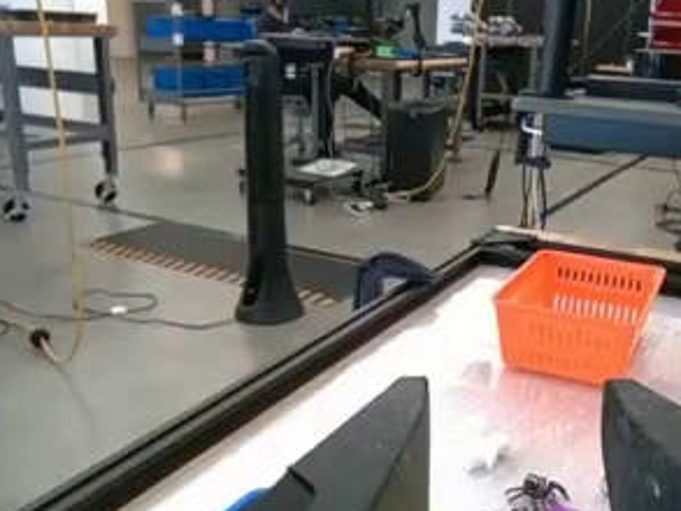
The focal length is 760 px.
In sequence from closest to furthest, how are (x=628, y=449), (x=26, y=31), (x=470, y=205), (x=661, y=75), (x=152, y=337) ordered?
(x=628, y=449), (x=661, y=75), (x=152, y=337), (x=26, y=31), (x=470, y=205)

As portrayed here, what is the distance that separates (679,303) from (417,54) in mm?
4682

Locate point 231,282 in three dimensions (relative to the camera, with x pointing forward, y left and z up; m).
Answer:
(3.432, 0.467, -0.121)

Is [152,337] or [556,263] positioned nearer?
[556,263]

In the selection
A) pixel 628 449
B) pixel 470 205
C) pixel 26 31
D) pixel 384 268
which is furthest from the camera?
pixel 470 205

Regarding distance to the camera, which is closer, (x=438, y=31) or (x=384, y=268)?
(x=384, y=268)

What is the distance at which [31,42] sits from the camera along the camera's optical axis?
4.624 metres

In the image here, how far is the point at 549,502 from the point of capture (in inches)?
15.48

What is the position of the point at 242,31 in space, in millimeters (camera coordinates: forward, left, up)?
(5770, 694, 1652)

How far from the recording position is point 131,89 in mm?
6269

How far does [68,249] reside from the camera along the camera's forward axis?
3.848 metres

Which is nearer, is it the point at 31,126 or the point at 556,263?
the point at 556,263

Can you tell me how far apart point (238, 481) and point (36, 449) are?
6.157ft

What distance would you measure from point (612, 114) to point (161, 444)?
0.873m

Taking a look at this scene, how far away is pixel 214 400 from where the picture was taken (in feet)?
1.597

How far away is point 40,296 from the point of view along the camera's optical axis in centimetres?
323.9

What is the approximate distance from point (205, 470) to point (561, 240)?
546 millimetres

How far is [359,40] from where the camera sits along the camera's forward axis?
485.1 cm

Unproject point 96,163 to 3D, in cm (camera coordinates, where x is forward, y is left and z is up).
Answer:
(530.1, 159.1, 60.4)

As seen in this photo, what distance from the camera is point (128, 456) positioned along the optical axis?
0.430m

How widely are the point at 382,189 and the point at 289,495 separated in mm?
5013

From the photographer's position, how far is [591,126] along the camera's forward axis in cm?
110.0

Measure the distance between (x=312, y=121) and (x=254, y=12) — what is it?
1.022 meters
